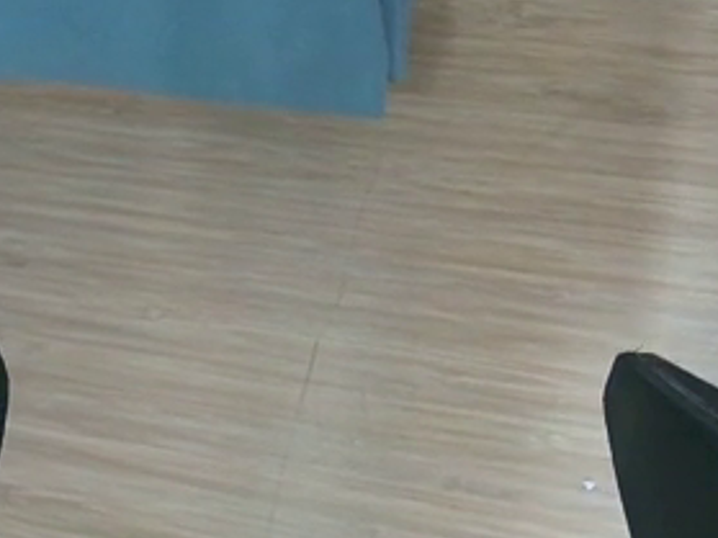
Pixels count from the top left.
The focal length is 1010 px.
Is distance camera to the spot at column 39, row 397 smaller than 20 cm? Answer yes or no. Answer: no
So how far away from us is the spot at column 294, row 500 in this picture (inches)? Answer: It's roughly 14.6 in from the lens.
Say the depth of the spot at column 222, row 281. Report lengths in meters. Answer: 0.368 m.
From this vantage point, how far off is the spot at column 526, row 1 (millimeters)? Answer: That's 334 mm.
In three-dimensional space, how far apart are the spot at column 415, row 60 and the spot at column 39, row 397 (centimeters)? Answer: Just about 19.3 cm.
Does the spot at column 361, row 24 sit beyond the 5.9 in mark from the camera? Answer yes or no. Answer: yes
